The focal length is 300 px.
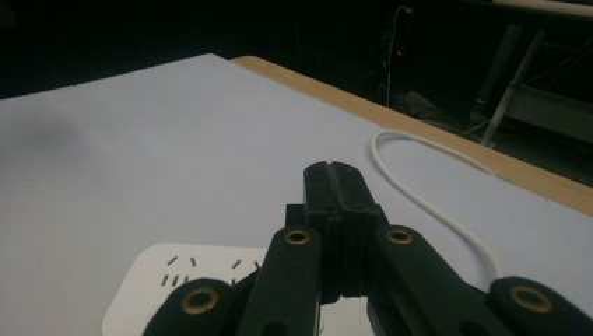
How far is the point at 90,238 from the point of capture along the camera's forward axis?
0.246 meters

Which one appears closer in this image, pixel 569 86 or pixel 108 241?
pixel 108 241

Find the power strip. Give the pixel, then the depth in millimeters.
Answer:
(168, 280), 188 millimeters

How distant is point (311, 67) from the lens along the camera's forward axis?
156.8 centimetres

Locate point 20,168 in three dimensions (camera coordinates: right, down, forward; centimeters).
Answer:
(-27.8, 0.0, 30.4)

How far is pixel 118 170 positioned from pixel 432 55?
196.4cm

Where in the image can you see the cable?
(414, 196)

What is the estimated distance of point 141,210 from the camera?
273 mm

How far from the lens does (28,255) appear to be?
229mm

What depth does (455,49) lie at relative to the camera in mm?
1705

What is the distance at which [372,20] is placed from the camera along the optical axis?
4.800ft

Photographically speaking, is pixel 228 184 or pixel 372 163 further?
pixel 372 163

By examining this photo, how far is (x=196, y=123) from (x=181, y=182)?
0.117 m

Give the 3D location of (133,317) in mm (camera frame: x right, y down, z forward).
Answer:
(-91, 83, 169)

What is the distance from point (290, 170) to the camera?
334 millimetres

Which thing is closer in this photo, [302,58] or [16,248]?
[16,248]

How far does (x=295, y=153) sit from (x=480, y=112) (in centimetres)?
177.5

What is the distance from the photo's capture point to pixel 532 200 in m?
0.322

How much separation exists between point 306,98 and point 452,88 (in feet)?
5.359
